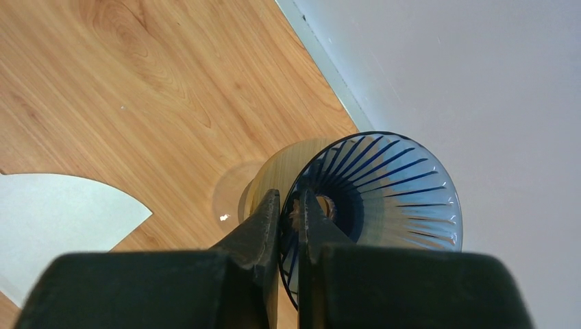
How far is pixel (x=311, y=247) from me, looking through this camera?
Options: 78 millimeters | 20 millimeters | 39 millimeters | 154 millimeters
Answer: 78 millimeters
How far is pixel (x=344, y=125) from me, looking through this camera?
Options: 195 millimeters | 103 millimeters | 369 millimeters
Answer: 369 millimeters
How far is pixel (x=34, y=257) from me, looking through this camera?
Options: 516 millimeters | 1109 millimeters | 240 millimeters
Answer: 240 millimeters
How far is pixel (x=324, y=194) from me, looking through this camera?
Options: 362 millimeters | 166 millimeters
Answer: 166 millimeters
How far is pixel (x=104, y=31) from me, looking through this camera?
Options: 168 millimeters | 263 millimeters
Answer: 263 millimeters
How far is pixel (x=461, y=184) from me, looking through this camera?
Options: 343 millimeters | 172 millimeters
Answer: 343 millimeters
